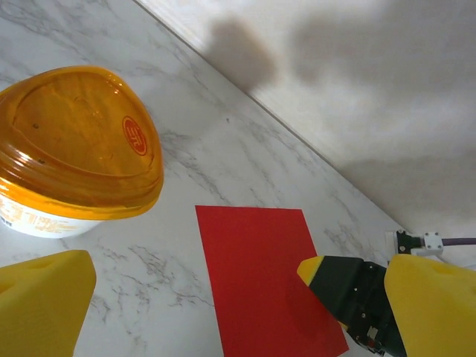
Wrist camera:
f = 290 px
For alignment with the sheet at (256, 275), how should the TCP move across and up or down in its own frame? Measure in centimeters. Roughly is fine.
right by 2 centimeters, down by 19 centimeters
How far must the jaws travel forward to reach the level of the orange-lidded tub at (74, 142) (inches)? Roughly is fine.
3 inches
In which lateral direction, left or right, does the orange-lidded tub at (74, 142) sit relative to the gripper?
left
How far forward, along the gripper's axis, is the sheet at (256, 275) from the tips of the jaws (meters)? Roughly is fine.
0.17 meters
